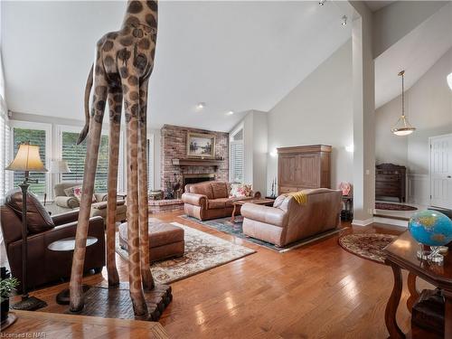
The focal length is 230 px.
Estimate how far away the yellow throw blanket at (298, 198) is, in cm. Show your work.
Edges: (288, 195), (306, 195)
True span ≈ 27.3 cm
Span in the image = 306 − 288 = 18 px
Depth = focal length × true span / span in the image = 230 × 27.3 / 18 = 348.8 cm
